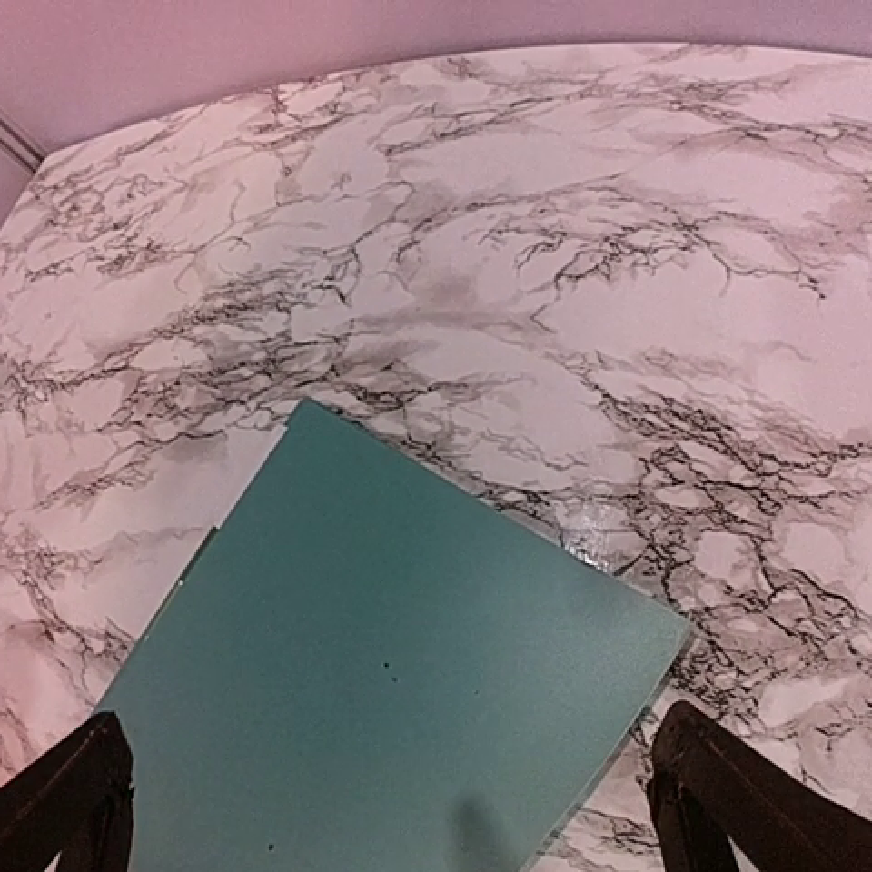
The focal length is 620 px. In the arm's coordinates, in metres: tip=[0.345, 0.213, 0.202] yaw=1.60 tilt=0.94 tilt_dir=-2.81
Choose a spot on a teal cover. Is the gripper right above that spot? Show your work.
Teal cover: at (378, 682)
Where the gripper would land: (545, 719)
Offset right in the image: about -0.077 m
Offset up in the image: about 0.021 m
Image right, in the arm's axes = (cos(yaw), sin(yaw)) = (cos(1.60), sin(1.60)) = (-0.029, 1.000)
Image up, in the arm's axes = (-sin(yaw), cos(yaw)) = (-1.000, -0.029)
Move = offset right * image right + offset up * image up = -0.077 * (-0.029, 1.000) + 0.021 * (-1.000, -0.029) = (-0.019, -0.078) m
New position = tip + move = (0.345, 0.213) + (-0.019, -0.078) = (0.326, 0.135) m
Length of the move = sqrt((-0.019)^2 + (-0.078)^2) = 0.080 m
Lined up (within 0.02 m)? 0.080 >= 0.02, so no
